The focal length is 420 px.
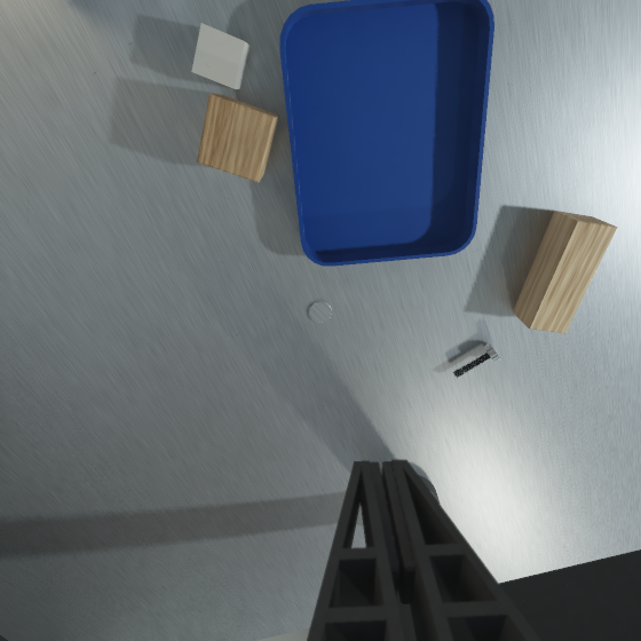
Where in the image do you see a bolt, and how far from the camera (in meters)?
(479, 361), 0.403 meters

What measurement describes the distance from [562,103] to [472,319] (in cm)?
18.4

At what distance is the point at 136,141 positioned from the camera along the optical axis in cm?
31.7

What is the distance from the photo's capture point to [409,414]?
0.447 m

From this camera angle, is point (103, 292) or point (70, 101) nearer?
point (70, 101)

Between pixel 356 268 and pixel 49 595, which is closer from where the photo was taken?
pixel 356 268

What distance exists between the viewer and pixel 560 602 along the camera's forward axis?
7.383ft

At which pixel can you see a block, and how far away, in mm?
(236, 137), 278 mm

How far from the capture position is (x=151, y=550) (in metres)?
0.538

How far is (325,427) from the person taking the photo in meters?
0.452

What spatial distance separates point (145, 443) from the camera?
455 millimetres

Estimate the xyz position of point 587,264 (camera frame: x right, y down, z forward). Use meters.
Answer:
(0.213, -0.044, 0.337)

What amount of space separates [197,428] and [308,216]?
25.5 cm

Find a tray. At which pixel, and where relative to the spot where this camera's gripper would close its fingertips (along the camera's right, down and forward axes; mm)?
[387,125], offset (36, -181, 214)

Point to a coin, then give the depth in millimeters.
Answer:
[321, 311], 385 millimeters

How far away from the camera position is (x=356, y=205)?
340 mm

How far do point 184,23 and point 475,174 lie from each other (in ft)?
0.749

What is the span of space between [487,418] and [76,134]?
0.455 metres

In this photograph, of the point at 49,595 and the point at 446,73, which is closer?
the point at 446,73

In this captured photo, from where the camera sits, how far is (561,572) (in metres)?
2.126

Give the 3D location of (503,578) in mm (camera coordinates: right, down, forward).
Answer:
(254, 359, 588)
